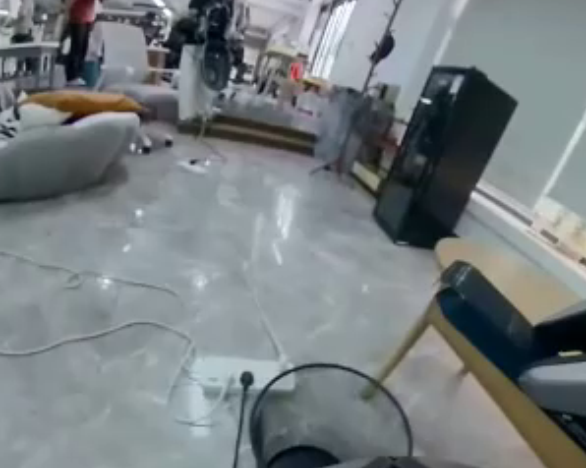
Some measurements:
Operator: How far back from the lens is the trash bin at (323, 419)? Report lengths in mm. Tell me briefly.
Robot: The distance between the lens and the trash bin at (323, 419) is 618 mm.
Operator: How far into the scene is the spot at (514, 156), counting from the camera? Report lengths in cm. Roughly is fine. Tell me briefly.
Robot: The range from the camera to the spot at (514, 156) is 172 cm.
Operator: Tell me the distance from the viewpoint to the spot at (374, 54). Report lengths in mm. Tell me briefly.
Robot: The spot at (374, 54) appears at a camera distance of 2308 mm.
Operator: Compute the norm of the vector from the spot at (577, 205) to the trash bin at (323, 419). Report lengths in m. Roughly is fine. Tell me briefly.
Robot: Going straight from the spot at (577, 205) to the trash bin at (323, 419) covers 1.78 m.
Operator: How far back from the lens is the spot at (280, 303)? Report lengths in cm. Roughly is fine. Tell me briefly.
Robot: Relative to the camera, the spot at (280, 303) sits at a depth of 100 cm.
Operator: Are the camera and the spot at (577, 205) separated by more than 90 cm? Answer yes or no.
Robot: yes
